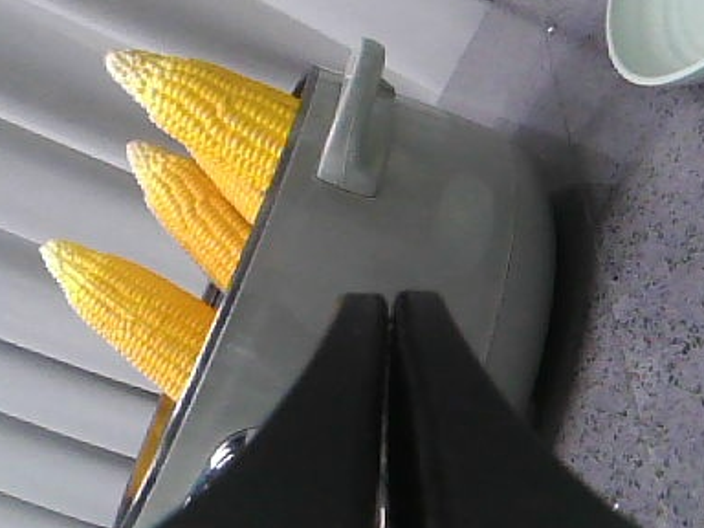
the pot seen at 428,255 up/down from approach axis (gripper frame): down by 98 mm
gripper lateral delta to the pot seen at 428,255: right by 17 mm
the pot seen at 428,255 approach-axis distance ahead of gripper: 207 mm
